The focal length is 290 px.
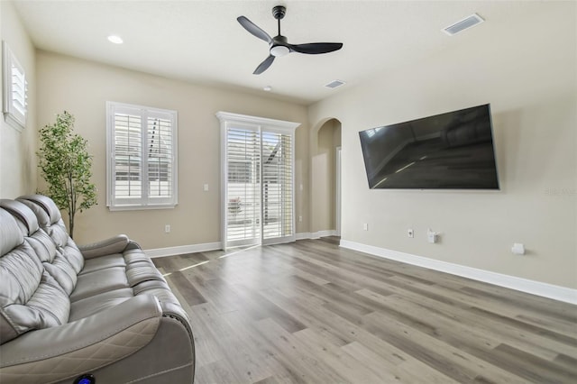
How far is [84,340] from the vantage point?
1080mm

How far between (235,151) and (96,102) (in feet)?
7.50

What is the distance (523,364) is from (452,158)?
2373mm

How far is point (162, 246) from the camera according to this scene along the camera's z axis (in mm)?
4863

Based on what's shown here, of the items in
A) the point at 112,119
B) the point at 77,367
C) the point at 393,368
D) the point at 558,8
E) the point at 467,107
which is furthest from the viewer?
the point at 112,119

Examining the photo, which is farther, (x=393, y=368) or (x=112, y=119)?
(x=112, y=119)

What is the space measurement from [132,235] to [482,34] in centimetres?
560

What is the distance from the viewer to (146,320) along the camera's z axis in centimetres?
116

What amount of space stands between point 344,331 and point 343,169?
3.70 m

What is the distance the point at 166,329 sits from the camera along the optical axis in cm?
121

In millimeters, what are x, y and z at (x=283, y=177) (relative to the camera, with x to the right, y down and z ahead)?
(-104, -312, 6055)

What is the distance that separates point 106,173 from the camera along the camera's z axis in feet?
14.4

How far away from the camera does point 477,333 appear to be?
2.27 m

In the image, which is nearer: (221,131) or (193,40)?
(193,40)

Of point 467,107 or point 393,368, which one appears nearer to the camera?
point 393,368

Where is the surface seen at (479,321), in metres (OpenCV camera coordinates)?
(1.63, 1.11, 2.47)

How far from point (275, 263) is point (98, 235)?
270 cm

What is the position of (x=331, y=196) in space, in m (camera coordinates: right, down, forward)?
(1.04, 0.12, 7.03)

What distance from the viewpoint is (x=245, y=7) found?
9.69 feet

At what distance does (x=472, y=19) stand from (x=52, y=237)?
4571 millimetres

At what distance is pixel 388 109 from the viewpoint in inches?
185

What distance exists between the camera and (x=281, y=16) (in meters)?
2.97

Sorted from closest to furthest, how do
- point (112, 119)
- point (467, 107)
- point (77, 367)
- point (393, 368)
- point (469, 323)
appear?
point (77, 367)
point (393, 368)
point (469, 323)
point (467, 107)
point (112, 119)
